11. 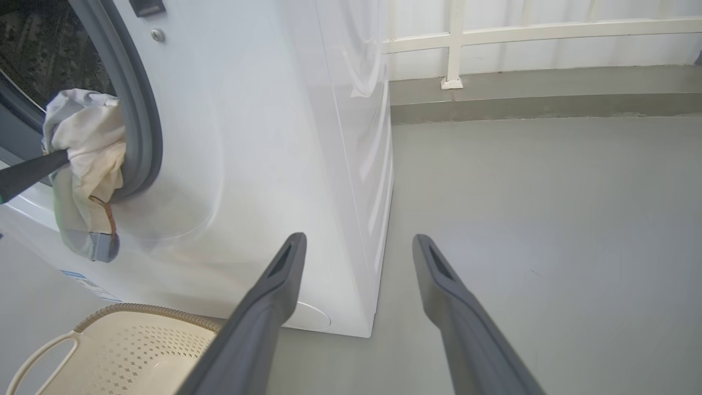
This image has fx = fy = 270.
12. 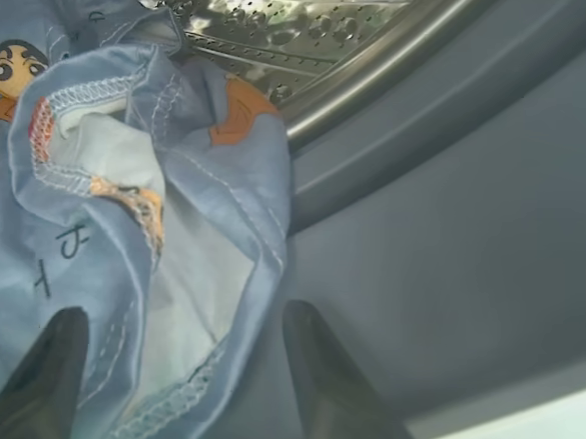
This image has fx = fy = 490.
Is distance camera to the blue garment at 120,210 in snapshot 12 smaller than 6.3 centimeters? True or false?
False
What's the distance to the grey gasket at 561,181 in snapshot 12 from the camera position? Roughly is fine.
10 centimeters
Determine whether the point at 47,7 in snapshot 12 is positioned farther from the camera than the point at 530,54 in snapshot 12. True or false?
True
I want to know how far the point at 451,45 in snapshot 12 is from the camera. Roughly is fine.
13 centimeters
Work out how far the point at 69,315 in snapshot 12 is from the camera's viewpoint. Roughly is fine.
9 centimeters
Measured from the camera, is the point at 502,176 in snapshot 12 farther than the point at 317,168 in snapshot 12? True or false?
False
